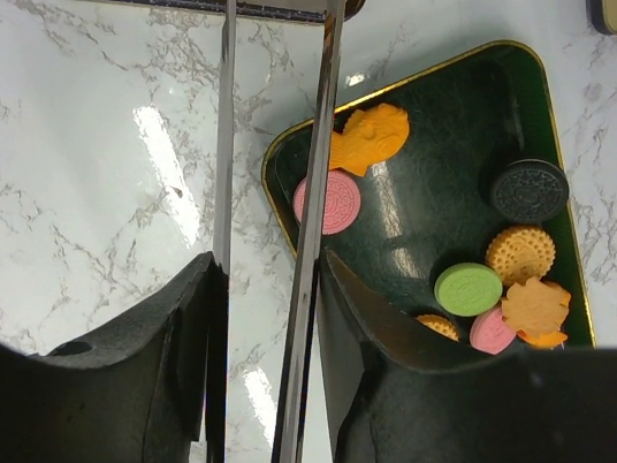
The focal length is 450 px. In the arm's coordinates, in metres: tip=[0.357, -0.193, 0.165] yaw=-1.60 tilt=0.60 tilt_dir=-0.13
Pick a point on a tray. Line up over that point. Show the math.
Tray: pixel (481, 114)
Where the gripper would land: (251, 168)
Error right in the image ≈ 0.151 m
Error up in the image ≈ 0.034 m
Image right, in the arm's axes = (cos(yaw), sin(yaw)) = (cos(-1.60), sin(-1.60)) = (-0.029, -1.000)
Image up, in the arm's axes = (-sin(yaw), cos(yaw)) = (1.000, -0.029)
Move = error right × image right + error up × image up = 0.151 × (-0.029, -1.000) + 0.034 × (1.000, -0.029) = (0.030, -0.152) m
Goal = tip + move = (0.357, -0.193) + (0.030, -0.152) = (0.387, -0.345) m
Length of the move = √(0.030² + (-0.152)²) = 0.155 m
Lined up already (within 0.02 m)? 0.155 ≥ 0.02, so no
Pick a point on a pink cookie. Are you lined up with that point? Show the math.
Pink cookie: pixel (343, 200)
Where the gripper would land: (251, 168)
Error right in the image ≈ 0.061 m
Error up in the image ≈ -0.020 m
Image right, in the arm's axes = (cos(yaw), sin(yaw)) = (cos(-1.60), sin(-1.60)) = (-0.029, -1.000)
Image up, in the arm's axes = (-sin(yaw), cos(yaw)) = (1.000, -0.029)
Move = error right × image right + error up × image up = 0.061 × (-0.029, -1.000) + (-0.020) × (1.000, -0.029) = (-0.022, -0.060) m
Goal = tip + move = (0.357, -0.193) + (-0.022, -0.060) = (0.335, -0.253) m
Length of the move = √((-0.022)² + (-0.060)²) = 0.064 m
Lined up (within 0.02 m)? 0.064 ≥ 0.02, so no
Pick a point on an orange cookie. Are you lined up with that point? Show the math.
Orange cookie: pixel (522, 252)
Where the gripper would land: (251, 168)
Error right in the image ≈ 0.190 m
Error up in the image ≈ -0.061 m
Image right, in the arm's axes = (cos(yaw), sin(yaw)) = (cos(-1.60), sin(-1.60)) = (-0.029, -1.000)
Image up, in the arm's axes = (-sin(yaw), cos(yaw)) = (1.000, -0.029)
Move = error right × image right + error up × image up = 0.190 × (-0.029, -1.000) + (-0.061) × (1.000, -0.029) = (-0.067, -0.188) m
Goal = tip + move = (0.357, -0.193) + (-0.067, -0.188) = (0.290, -0.381) m
Length of the move = √((-0.067)² + (-0.188)²) = 0.200 m
Lined up (within 0.02 m)? 0.200 ≥ 0.02, so no
